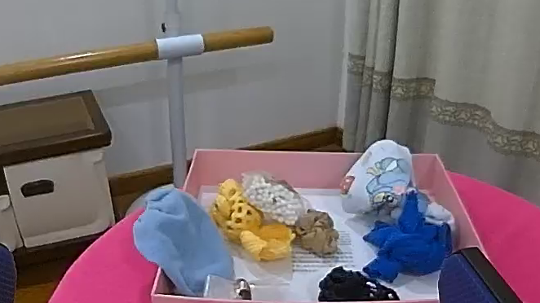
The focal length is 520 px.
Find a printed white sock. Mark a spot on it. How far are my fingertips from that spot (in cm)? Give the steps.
Where the fingertips would meet: pixel (227, 235), depth ≈ 13.1 cm
Printed white sock: pixel (378, 178), depth ≈ 55.3 cm
Ahead = object depth − fingertip depth = 55.3 − 13.1 = 42.2 cm
Right of the fingertips ≈ 16.6 cm
Down from the fingertips ≈ 5.2 cm
Distance = √(ahead² + right² + down²) = √(42.2² + 16.6² + 5.2²) = 45.6 cm
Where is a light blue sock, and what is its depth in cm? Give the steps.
Position in the image: (179, 239)
Edges: (147, 195), (206, 281)
Size in pixels = √((206 − 147)² + (281 − 195)²) = 104 px
Actual size ≈ 10.4 cm
Depth = focal length × actual size / size in pixels = 520 × 10.4 / 104 = 52.0 cm
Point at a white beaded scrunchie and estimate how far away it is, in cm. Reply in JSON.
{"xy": [276, 195], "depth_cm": 54.3}
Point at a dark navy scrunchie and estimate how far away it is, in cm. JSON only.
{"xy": [354, 284], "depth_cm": 45.4}
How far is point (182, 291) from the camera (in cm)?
46.4
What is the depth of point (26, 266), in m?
1.583
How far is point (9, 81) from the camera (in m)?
1.367
